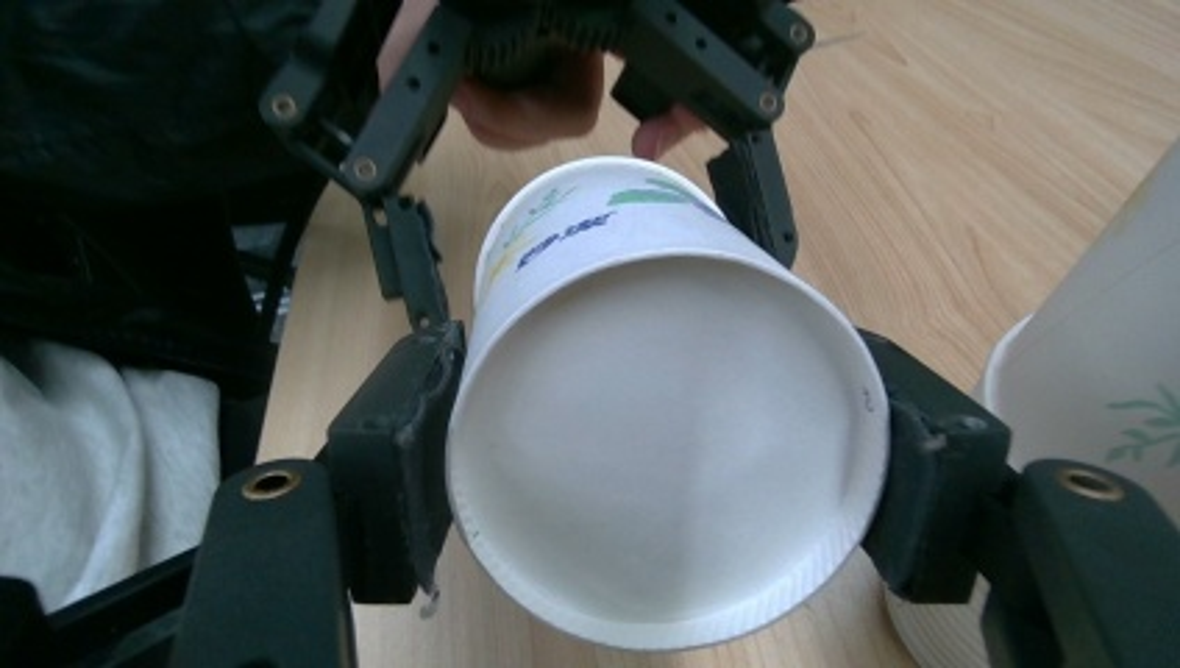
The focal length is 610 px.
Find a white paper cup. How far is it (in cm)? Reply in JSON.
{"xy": [669, 443], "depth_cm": 7.8}
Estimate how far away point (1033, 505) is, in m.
0.062
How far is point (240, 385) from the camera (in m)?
0.379
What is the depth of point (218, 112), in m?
0.259
